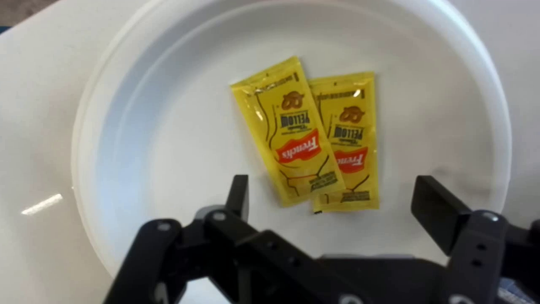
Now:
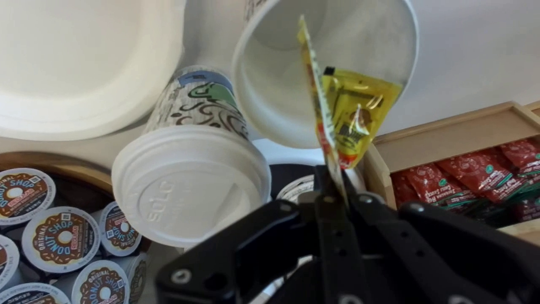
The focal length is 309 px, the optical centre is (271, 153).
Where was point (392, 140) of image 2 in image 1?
out of view
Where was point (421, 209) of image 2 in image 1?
on the gripper
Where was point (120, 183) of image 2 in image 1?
out of view
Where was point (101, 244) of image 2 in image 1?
out of view
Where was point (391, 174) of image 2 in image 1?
out of view
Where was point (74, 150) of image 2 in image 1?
out of view
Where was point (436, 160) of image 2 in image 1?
out of view
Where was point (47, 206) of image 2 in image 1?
out of view
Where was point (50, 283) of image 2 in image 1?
out of view
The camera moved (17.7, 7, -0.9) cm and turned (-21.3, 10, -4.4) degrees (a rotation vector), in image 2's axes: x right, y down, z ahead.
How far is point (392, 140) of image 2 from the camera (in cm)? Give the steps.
In image 1: out of view, so can't triangulate
Depth: about 32.6 cm
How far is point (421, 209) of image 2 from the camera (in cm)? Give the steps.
In image 1: it moves with the camera, so can't triangulate
Depth: about 11.7 cm
